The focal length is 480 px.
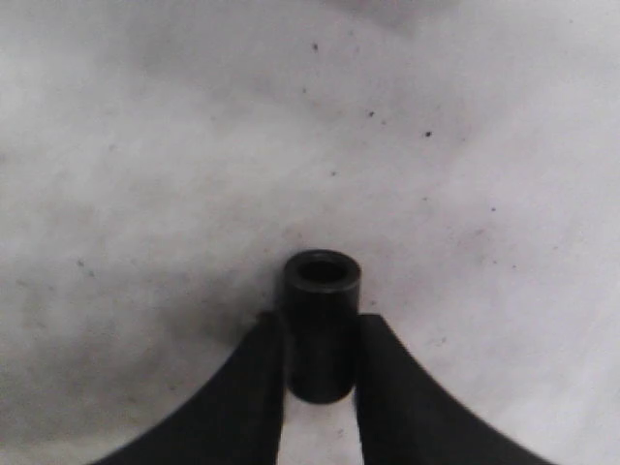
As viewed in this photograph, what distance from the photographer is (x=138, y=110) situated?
0.302ft

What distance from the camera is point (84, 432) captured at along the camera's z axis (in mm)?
113

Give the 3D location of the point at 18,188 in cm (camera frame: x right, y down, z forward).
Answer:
(-5.3, -0.4, 8.8)

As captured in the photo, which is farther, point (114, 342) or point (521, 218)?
point (521, 218)

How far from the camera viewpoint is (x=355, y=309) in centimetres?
11.3

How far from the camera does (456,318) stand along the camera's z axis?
159 millimetres

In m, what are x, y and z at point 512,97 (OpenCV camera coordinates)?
(0.057, -0.032, 0.135)

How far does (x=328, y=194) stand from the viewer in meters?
0.119

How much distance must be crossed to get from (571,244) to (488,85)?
78mm

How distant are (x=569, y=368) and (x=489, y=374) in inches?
1.96

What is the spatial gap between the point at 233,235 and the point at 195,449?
0.181ft

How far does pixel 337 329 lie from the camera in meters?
0.110

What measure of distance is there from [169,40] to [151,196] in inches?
1.22

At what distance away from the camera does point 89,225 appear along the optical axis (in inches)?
3.78

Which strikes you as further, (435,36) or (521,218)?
(521,218)

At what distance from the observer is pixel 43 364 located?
0.102m

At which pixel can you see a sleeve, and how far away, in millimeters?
(323,291), 106 millimeters

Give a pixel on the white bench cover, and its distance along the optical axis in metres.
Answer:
[465,146], 0.134 metres

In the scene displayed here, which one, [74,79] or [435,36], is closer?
[74,79]
